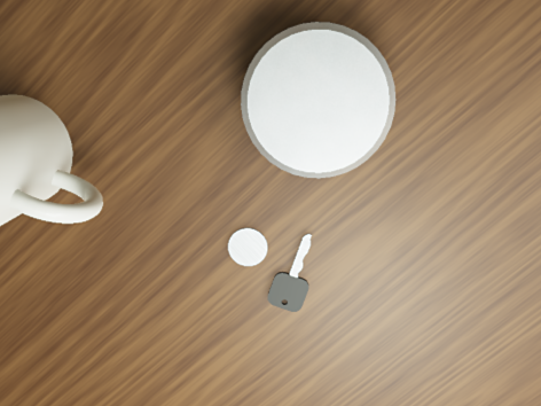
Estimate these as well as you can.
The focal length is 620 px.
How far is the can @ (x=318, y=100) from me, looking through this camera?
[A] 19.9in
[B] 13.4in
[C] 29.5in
[B]

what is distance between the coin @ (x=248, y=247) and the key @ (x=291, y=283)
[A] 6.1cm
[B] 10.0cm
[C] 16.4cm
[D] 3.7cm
[D]

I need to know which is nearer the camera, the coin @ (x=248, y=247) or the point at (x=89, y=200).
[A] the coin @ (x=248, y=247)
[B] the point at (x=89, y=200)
[B]

